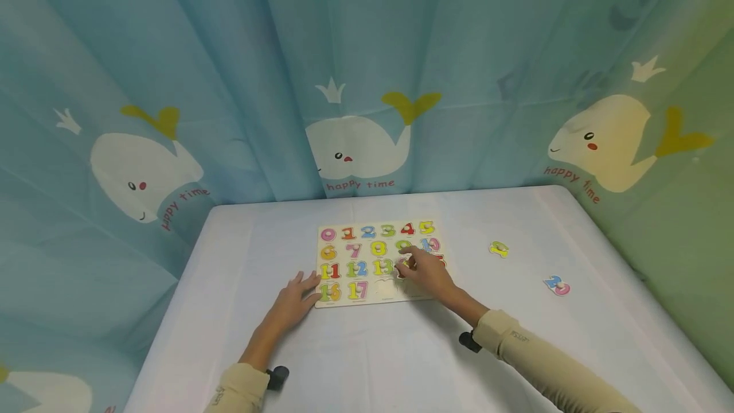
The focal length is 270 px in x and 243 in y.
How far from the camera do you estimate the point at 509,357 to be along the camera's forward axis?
37.2 cm

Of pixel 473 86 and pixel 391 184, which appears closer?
pixel 473 86

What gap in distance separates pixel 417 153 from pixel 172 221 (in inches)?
24.86

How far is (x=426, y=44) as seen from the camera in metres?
0.428

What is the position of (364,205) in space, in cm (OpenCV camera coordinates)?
(-0.9, 0.1, 74.0)

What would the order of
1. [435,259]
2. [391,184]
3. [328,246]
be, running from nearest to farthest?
[435,259]
[328,246]
[391,184]

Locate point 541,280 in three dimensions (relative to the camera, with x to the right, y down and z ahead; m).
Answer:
(0.365, 0.175, 0.568)

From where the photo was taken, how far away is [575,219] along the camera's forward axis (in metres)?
0.676

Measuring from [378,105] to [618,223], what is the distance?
608mm

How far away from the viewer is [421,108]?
54.1 cm

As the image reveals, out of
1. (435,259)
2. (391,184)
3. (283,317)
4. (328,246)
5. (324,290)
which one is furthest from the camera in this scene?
(391,184)

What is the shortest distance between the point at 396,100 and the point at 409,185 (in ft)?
0.911

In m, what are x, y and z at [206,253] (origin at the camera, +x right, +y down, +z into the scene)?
(-0.368, 0.121, 0.618)

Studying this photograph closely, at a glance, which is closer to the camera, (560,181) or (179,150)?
(179,150)

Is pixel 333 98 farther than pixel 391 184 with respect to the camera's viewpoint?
No

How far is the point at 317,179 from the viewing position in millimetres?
672

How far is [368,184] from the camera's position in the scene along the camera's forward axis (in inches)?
28.04

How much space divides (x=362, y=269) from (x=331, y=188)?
0.821ft

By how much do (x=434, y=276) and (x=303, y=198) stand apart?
1.415ft

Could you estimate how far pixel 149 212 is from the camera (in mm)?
589

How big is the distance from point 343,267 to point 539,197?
1.866ft

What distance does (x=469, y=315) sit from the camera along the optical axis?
0.421m

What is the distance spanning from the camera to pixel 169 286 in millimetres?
559
